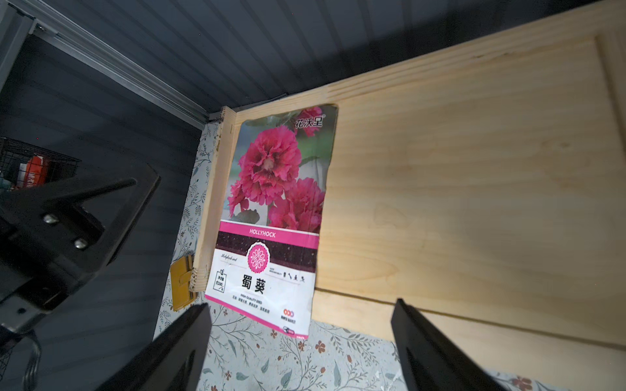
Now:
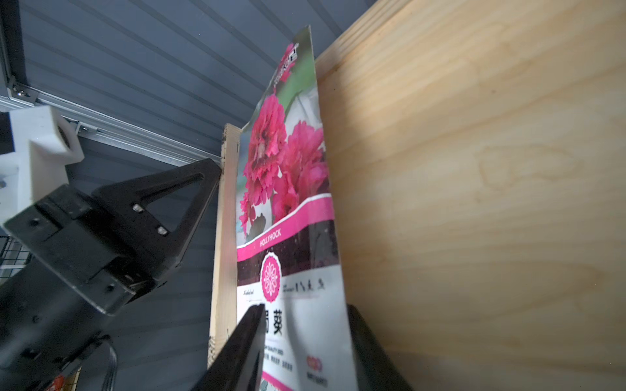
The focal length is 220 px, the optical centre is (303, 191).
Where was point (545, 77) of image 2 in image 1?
[419, 182]
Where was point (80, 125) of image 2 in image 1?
[37, 23]
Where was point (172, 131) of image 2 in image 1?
[147, 61]
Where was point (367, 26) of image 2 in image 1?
[352, 90]
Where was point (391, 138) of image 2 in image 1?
[344, 179]
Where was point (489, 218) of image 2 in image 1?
[375, 242]
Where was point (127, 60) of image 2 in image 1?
out of view
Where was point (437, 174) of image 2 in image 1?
[360, 211]
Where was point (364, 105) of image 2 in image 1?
[335, 148]
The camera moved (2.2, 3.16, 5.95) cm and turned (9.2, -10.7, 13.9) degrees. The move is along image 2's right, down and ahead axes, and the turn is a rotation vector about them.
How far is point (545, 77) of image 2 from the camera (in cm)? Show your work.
In image 1: (419, 182)
Lens distortion: small, but non-square pixels can throw off triangulation
Depth ≈ 7.6 cm
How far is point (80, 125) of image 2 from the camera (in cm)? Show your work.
In image 1: (37, 23)
Lens distortion: small, but non-square pixels can throw off triangulation
Depth ≈ 47.0 cm
